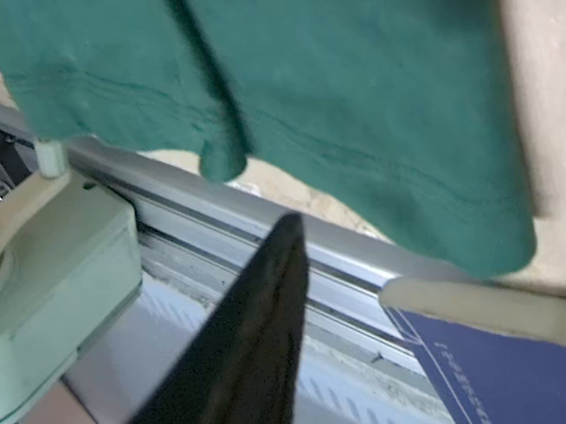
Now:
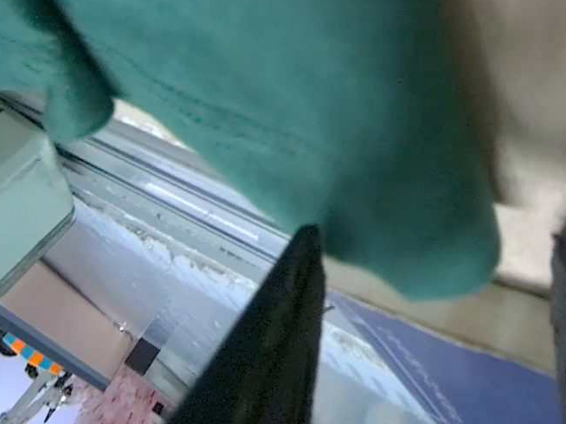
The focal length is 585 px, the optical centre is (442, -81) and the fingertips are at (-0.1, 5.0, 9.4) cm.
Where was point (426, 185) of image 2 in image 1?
[493, 187]
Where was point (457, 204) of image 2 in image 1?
[512, 201]
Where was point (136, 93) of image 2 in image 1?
[270, 147]
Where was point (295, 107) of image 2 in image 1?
[406, 143]
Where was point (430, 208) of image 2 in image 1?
[494, 202]
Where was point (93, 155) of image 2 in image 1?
[173, 224]
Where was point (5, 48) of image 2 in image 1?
[176, 113]
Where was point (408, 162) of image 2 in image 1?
[479, 178]
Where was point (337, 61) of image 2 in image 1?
[448, 104]
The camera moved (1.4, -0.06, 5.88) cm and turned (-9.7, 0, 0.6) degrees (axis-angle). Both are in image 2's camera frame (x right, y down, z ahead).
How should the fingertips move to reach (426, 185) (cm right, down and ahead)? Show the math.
Match in image 1: (493, 187)
Lens distortion: small
Without the rotation = (493, 187) rotated by (9.7, 0, -0.6) degrees = (492, 74)
Shift in y = 74 - 185 = -111 px
Pixels from centre = 74 - (-81) = 155 px
Depth = (focal length * move down - pixels from centre * move ahead) / shift = (585 * (-0.06) - 155 * 5.88) / (-111) = (-35.1 - 911.4) / (-111) = -946.5 / (-111) = 8.5 cm
Right of the camera ~ -0.2 cm
Down from the camera ~ 3.6 cm
Offset = (right, down, depth) - fingertips = (-0.2, 3.6, 8.5) - (-0.1, 5.0, 9.4) = (-0.1, -1.4, -0.9) cm
Would closing now pinch that exact spot? maybe
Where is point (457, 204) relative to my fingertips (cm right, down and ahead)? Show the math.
Match in image 1: (512, 201)
Lens distortion: small
Without the rotation = (512, 201) rotated by (9.7, 0, -0.6) degrees = (510, 86)
Shift in y = 86 - 204 = -118 px
Pixels from centre = 86 - (-81) = 167 px
Depth = (focal length * move down - pixels from centre * move ahead) / shift = (585 * (-0.06) - 167 * 5.88) / (-118) = (-35.1 - 981.96) / (-118) = -1017.06 / (-118) = 8.6 cm
Right of the camera ~ 0.2 cm
Down from the camera ~ 4.0 cm
Offset = (right, down, depth) - fingertips = (0.2, 4.0, 8.6) - (-0.1, 5.0, 9.4) = (0.3, -1.0, -0.8) cm
Would closing now pinch that exact spot? maybe
